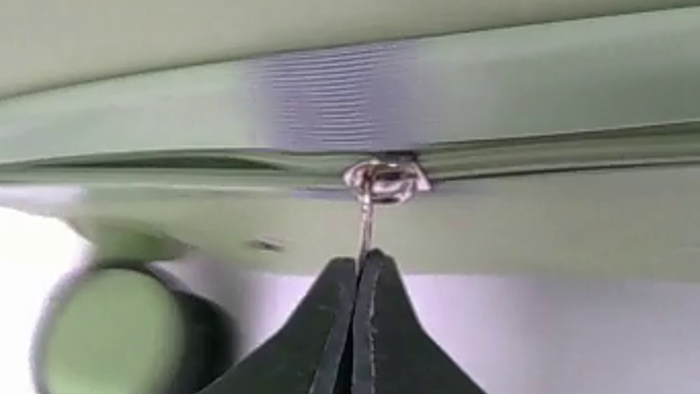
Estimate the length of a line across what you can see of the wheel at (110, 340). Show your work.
Real size ≈ 6.3 cm
Endpoints: (35, 340), (230, 340)
Apparent size = 230 − 35 = 195 px
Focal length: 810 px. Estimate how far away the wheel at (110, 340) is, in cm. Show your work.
Depth = focal length × real size ÷ apparent size = 810 × 6.3 ÷ 195 = 26.2 cm
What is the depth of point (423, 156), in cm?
15.2
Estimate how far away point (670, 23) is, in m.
0.116
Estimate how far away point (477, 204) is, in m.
0.171
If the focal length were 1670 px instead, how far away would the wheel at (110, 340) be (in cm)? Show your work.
Depth = focal length × real size ÷ apparent size = 1670 × 6.3 ÷ 195 = 54.0 cm
